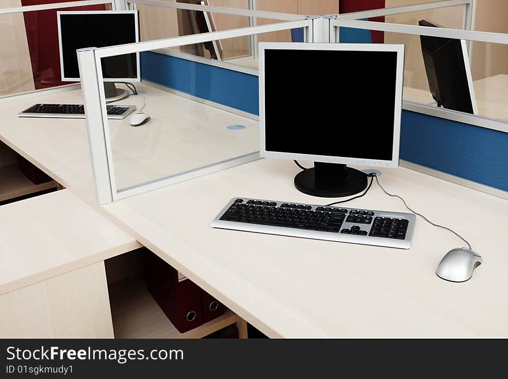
(1) distance from camera to the surface at (168,80)? In m, please. Just the number.
Solution: 3.04
(2) Can you tell how far the black keyboard @ (317,222) is from the camera? In m, please. Just the number.
Solution: 2.05
(3) Quick one: depth of the computer monitor @ (331,111)? In m, please. Just the number.
Solution: 2.21
(4) Is the gap between the camera and the surface at (253,232) smaller than 5 meters? Yes or no?
Solution: Yes
(5) Tell me the distance between the camera and the surface at (172,307). In m, please. Just the number.
Solution: 2.35
(6) dist the black keyboard @ (317,222) to the computer monitor @ (331,111)? In m, please. Just the number.
Solution: 0.32
(7) At what distance from the camera does the surface at (250,216) appear? In m, please. Just the number.
Solution: 2.10
